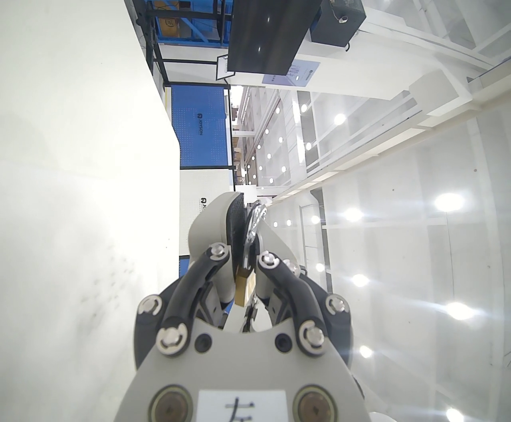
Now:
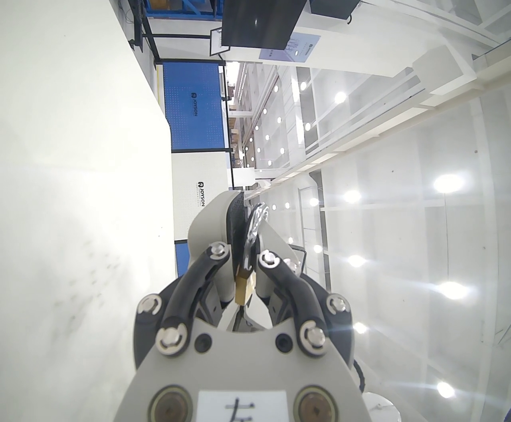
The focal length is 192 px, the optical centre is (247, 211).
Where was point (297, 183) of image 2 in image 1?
[298, 200]
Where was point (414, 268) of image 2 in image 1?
[419, 288]
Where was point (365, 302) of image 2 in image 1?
[369, 323]
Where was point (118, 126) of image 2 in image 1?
[139, 142]
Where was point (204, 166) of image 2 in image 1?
[207, 182]
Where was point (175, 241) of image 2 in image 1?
[180, 256]
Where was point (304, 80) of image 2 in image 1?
[304, 103]
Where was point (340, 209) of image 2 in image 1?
[342, 227]
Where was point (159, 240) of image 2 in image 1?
[166, 251]
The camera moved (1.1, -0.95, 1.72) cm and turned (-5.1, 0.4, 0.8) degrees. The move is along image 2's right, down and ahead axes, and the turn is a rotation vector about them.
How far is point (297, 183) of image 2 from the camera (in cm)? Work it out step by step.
Same point in image 1: (298, 200)
Lens distortion: small
With the camera's turn undone = (298, 200) rotated by (5.1, -0.4, -0.8) degrees = (297, 182)
Disparity in y = 182 - 183 = -1 px, too small to triangulate
Depth ≈ 651.6 cm
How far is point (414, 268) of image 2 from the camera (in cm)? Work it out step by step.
Same point in image 1: (419, 288)
Lens distortion: too large to triangulate
Depth ≈ 378.0 cm
